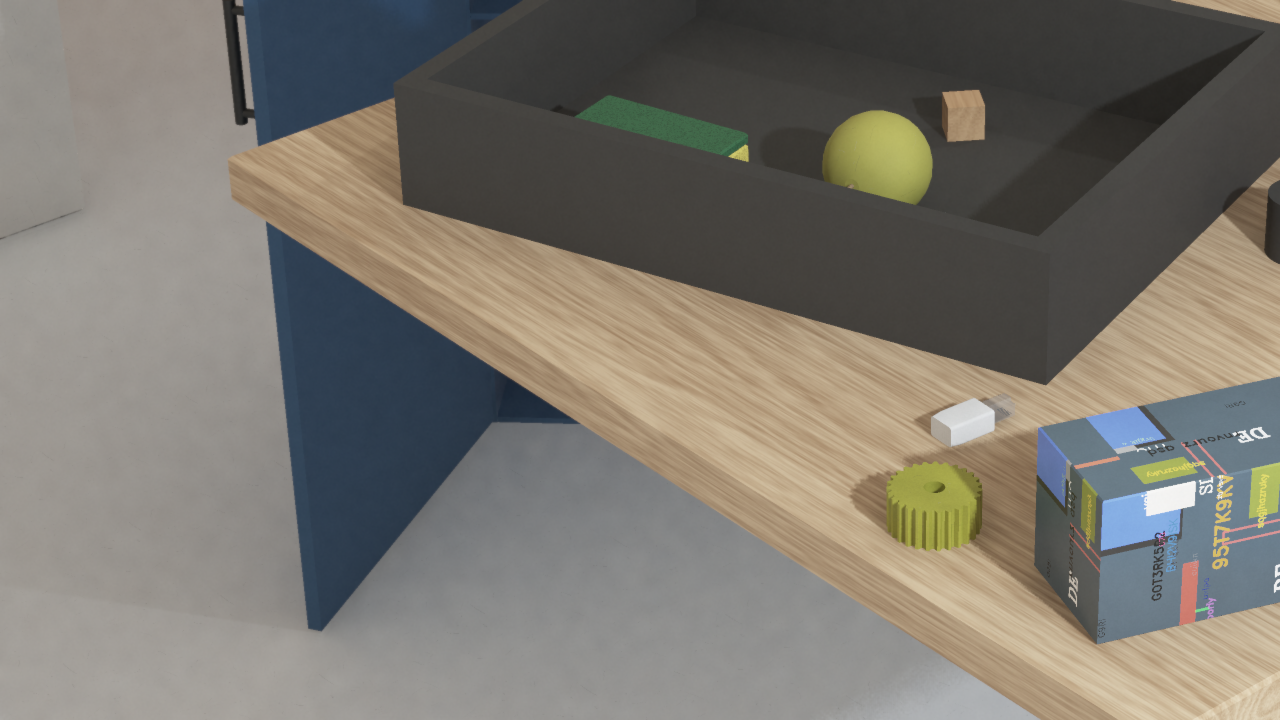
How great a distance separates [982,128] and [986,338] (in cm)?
25.2

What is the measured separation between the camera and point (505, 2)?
3.19 metres

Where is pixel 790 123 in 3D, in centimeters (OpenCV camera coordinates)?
(8.7, -13.7, 193.4)

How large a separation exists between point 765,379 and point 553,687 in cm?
134.4

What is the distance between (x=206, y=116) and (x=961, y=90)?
2.19 m

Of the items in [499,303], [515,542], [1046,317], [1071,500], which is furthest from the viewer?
[515,542]

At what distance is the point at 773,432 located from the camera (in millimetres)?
1647

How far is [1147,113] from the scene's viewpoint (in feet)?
6.29

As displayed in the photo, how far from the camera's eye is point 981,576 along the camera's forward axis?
1.53m

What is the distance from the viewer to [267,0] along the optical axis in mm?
2779

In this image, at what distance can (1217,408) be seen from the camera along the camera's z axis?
1.51m

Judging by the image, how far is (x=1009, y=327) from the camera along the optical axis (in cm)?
167.3

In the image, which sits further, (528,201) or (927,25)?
(927,25)

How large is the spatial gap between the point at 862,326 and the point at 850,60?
323 mm

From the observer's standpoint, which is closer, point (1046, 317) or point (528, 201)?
point (1046, 317)

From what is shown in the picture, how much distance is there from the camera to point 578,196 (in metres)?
1.79

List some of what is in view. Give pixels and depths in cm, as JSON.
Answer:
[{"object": "cube", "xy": [963, 115], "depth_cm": 189.9}, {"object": "plug", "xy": [970, 419], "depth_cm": 162.8}]

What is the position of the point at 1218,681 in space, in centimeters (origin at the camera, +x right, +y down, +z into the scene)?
(25.1, 14.0, 145.6)
